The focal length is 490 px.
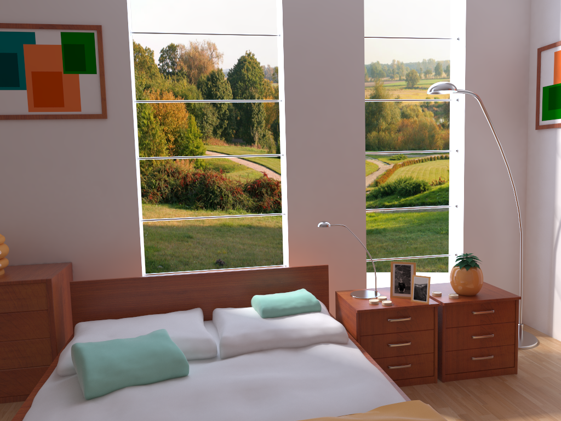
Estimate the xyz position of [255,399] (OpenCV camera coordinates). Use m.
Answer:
(-0.09, 0.70, 1.79)

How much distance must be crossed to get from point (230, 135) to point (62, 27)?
2.41m

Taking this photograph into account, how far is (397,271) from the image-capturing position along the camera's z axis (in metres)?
2.61

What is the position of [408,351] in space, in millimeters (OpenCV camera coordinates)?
(658, 720, 2490)

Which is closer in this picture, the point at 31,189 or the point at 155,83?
the point at 31,189

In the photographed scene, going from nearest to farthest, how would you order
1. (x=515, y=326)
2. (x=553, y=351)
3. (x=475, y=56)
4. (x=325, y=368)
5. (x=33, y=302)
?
(x=325, y=368)
(x=33, y=302)
(x=515, y=326)
(x=553, y=351)
(x=475, y=56)

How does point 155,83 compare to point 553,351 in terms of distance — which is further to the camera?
point 155,83

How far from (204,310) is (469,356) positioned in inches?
57.1

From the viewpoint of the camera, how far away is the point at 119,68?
277 cm

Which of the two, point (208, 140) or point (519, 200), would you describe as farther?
point (208, 140)

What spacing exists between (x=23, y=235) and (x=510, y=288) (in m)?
3.13

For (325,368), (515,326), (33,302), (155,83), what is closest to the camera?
(325,368)

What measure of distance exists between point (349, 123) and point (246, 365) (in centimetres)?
165

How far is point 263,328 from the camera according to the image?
2.28m

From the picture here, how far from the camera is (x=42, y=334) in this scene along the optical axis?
2442mm

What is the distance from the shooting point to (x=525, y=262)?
132 inches

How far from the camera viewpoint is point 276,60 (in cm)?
497

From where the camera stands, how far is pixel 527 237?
3.31 meters

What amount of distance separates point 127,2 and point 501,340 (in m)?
2.79

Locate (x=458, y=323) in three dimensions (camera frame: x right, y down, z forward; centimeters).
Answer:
(93, 59, 253)

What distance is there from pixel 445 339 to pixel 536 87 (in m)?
1.80

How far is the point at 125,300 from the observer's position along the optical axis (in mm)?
2650

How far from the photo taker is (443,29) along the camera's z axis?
15.9 feet
